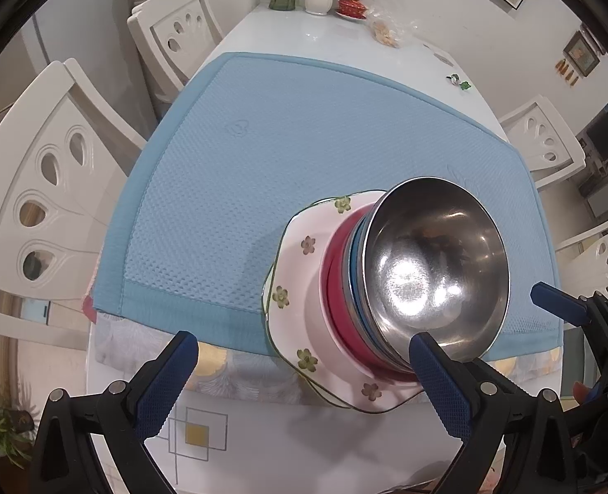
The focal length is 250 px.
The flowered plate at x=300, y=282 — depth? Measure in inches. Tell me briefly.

Roughly 7.3 in.

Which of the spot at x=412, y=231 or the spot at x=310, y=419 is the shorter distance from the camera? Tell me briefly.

Pretty sure it's the spot at x=412, y=231.

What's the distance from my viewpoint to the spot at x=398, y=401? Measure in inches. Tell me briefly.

Depth: 5.5 in.

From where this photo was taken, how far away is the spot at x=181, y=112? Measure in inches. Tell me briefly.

Roughly 11.5 in.

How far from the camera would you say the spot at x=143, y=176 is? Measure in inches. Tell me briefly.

That's 9.4 in.

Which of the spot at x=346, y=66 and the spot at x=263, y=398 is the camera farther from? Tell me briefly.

the spot at x=346, y=66

